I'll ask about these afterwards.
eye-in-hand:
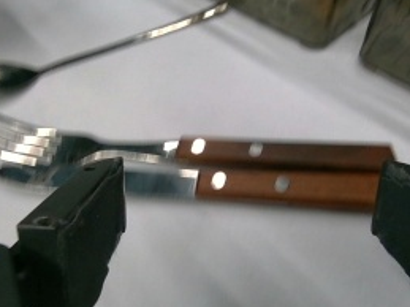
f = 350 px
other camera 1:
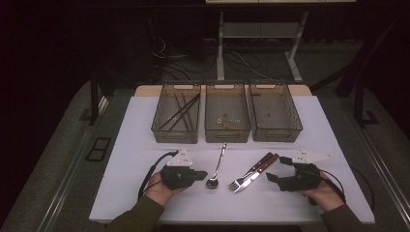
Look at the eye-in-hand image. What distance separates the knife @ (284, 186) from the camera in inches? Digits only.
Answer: 5.6
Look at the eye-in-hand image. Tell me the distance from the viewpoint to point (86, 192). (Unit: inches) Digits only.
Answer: 2.8
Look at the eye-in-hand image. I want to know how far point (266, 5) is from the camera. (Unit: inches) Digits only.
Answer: 8.4
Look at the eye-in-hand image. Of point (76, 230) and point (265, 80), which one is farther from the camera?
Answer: point (265, 80)
